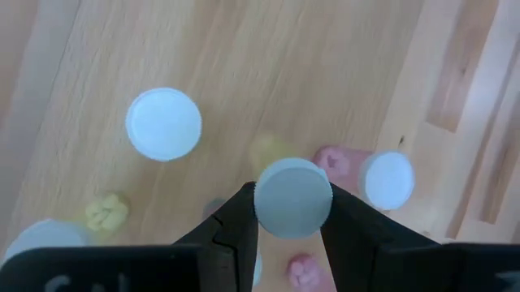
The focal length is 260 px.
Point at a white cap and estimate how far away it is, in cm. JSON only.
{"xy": [163, 116], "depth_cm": 9.4}
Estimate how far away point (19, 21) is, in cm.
16.9
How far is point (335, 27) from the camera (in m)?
0.171
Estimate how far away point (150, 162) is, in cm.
15.2
